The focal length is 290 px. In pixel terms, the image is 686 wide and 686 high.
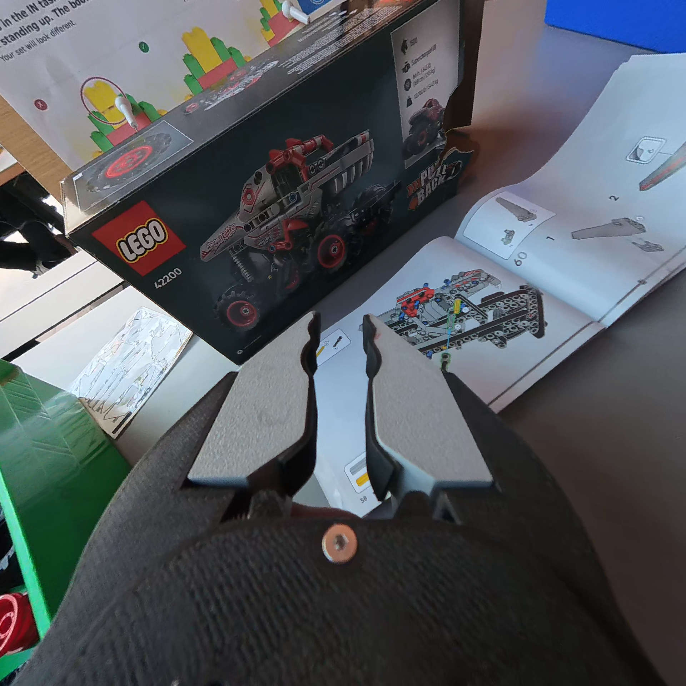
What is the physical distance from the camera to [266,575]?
1.81 inches

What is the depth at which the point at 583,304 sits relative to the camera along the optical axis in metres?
0.184

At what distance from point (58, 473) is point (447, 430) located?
20.0 centimetres

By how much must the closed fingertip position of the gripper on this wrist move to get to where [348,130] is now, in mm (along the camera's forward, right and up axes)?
(28, 4, 118)

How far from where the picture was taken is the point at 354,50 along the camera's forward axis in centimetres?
15.7

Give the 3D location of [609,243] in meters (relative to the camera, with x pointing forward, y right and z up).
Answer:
(0.191, 0.177, 0.066)

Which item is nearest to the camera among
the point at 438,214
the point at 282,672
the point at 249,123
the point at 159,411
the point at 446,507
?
the point at 282,672

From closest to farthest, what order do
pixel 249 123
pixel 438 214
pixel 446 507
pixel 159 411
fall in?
pixel 446 507 → pixel 249 123 → pixel 159 411 → pixel 438 214

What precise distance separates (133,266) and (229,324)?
0.072m

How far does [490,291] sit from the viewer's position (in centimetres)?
19.9

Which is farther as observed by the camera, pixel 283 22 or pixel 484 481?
pixel 283 22

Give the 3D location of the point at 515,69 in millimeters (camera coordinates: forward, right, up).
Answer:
(367, 220, 349)

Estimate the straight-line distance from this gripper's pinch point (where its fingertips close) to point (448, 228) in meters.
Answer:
0.170

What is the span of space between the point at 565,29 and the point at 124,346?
67.4cm

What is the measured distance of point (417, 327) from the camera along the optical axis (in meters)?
0.210

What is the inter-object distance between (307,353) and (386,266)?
7.07 inches

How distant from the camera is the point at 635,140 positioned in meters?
0.204

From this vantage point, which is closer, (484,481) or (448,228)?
(484,481)

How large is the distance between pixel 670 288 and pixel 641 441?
105mm

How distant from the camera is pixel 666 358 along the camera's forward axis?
16.3cm

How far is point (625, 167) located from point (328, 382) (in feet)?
0.870

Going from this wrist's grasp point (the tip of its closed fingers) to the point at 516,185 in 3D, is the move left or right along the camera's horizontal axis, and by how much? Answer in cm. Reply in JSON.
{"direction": "right", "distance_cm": 15.5}

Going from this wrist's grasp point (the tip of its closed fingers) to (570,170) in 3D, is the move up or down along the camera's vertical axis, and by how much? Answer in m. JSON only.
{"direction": "up", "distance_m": 0.134}

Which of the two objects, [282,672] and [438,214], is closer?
[282,672]

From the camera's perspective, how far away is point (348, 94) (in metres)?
0.168

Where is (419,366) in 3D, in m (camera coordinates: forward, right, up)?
(0.097, 0.026, -0.008)

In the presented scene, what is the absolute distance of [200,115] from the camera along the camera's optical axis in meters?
0.169
